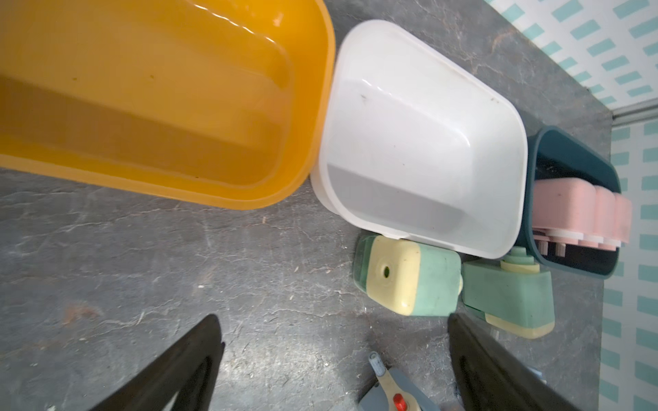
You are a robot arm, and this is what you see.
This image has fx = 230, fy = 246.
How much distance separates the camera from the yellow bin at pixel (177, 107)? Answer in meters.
0.182 m
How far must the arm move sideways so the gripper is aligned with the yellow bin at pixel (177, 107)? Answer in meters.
Left: 0.122 m
